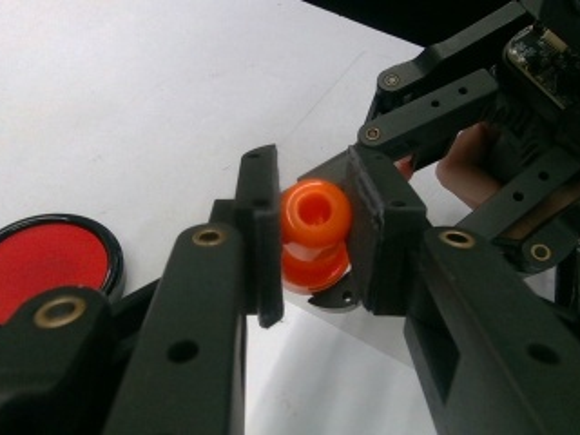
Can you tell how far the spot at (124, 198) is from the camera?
around 0.229 m
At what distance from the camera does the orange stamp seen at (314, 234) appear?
around 0.100 m
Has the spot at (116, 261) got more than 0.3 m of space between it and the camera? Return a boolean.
false
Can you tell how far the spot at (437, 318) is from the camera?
around 0.077 m
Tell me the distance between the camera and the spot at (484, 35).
around 0.133 m
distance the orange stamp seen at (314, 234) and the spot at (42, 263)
around 0.148 m
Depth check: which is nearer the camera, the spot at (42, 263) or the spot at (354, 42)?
the spot at (42, 263)
